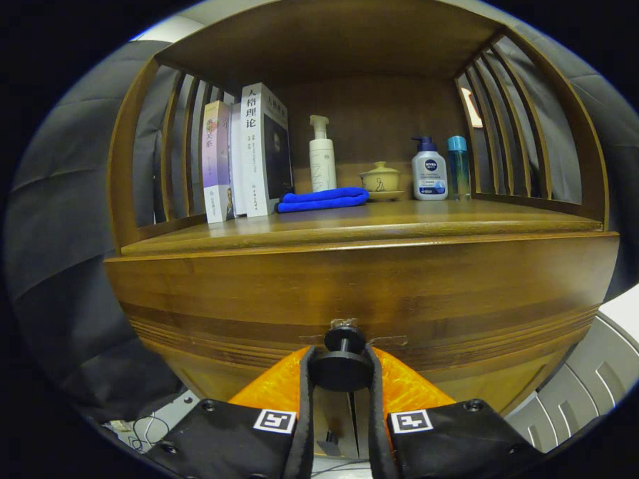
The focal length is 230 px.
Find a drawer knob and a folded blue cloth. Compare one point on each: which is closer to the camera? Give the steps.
Drawer knob: pixel (341, 369), depth ≈ 11.1 cm
Folded blue cloth: pixel (322, 199), depth ≈ 32.9 cm
Compare the depths: 11.1 < 32.9
Closer: drawer knob
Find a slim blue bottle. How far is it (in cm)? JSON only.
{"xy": [458, 166], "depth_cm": 36.1}
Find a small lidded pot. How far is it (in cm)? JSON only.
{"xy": [381, 179], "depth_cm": 37.7}
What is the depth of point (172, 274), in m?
0.164
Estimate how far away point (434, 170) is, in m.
0.366
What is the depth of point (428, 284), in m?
0.144
